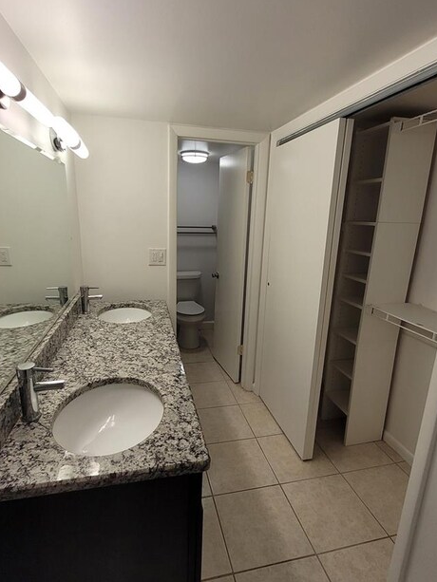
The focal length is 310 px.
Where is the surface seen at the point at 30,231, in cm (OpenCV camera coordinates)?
(-73, -23, 120)

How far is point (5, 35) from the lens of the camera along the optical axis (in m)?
0.99

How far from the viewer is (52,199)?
146cm

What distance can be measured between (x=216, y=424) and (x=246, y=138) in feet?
6.80

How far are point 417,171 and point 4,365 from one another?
213 cm

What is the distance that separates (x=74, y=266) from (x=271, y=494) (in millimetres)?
1743

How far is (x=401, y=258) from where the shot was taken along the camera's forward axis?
6.00 ft

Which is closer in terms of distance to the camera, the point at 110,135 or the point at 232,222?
the point at 110,135

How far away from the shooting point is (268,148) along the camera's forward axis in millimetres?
2251

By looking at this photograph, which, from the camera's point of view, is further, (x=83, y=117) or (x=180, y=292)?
(x=180, y=292)

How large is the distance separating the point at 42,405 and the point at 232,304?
192cm

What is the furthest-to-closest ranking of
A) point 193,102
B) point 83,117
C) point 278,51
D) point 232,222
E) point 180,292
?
point 180,292 → point 232,222 → point 83,117 → point 193,102 → point 278,51

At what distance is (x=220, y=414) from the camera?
234 cm

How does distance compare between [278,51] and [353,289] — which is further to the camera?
[353,289]

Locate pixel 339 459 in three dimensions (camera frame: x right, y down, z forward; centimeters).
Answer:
(77, 107, 195)

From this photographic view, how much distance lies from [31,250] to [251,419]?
1.85 meters

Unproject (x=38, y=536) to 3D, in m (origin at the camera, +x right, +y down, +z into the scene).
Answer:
(-0.45, 0.62, 0.78)

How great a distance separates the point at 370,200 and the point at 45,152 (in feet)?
6.09

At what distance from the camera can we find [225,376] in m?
2.90

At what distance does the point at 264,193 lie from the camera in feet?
7.50

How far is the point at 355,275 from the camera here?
6.76ft

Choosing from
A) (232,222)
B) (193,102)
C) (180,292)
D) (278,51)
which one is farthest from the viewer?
(180,292)

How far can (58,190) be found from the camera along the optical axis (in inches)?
61.0
